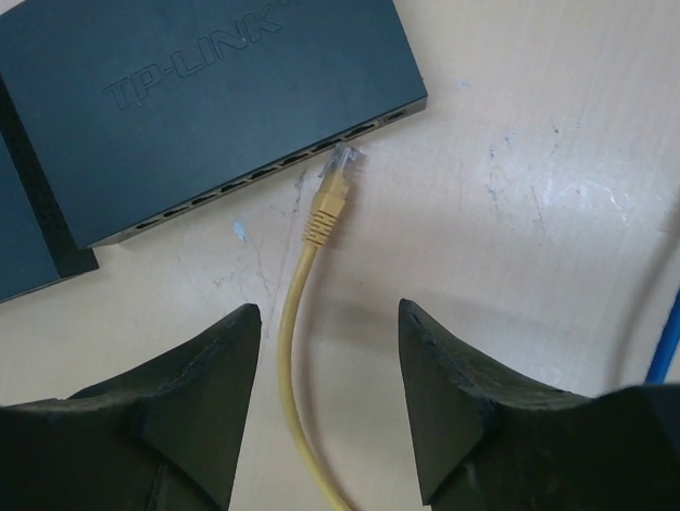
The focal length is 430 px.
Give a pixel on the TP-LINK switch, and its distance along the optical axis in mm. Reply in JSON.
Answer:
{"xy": [211, 91], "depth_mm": 167}

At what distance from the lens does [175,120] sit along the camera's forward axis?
171 millimetres

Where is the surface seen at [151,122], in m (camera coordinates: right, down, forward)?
(-0.076, -0.054, 0.172)

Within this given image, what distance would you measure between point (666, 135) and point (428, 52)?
0.10m

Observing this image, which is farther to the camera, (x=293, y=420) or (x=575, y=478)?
(x=293, y=420)

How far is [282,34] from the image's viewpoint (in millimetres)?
159

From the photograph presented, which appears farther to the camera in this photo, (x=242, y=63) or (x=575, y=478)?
(x=242, y=63)

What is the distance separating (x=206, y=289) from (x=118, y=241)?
0.05 meters

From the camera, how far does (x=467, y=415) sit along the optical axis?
0.07 metres

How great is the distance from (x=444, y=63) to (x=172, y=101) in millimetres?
111

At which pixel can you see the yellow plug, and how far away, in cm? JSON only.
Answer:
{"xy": [328, 207], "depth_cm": 17.4}

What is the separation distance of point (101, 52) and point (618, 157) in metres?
0.21

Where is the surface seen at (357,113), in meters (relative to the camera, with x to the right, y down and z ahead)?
(0.007, -0.052, 0.158)

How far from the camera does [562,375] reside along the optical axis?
0.603 ft

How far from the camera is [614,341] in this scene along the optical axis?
0.586ft

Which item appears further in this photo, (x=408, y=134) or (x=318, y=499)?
(x=318, y=499)

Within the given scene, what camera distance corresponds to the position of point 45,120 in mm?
181

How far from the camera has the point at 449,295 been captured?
18.7 cm

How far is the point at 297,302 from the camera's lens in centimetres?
18.7
